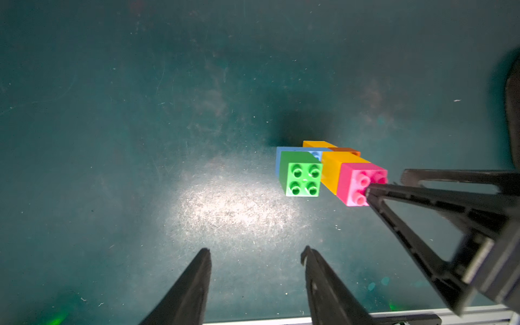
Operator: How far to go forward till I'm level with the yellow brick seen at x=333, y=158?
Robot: 10.0 cm
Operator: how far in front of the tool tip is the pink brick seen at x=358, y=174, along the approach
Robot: 7.1 cm
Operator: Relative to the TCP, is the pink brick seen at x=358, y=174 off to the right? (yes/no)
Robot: yes
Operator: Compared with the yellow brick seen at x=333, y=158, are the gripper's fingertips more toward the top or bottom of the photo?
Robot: bottom
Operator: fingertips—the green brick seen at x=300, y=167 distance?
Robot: 9.2 cm
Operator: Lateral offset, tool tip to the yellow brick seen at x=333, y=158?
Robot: right by 7.5 cm
